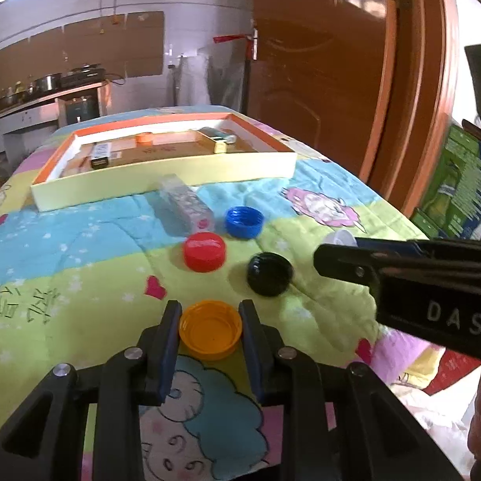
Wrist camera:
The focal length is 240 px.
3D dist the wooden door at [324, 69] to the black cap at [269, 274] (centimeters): 76.5
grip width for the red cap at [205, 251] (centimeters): 2.9
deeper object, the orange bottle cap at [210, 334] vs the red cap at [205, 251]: red cap
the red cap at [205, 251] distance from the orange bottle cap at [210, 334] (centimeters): 6.4
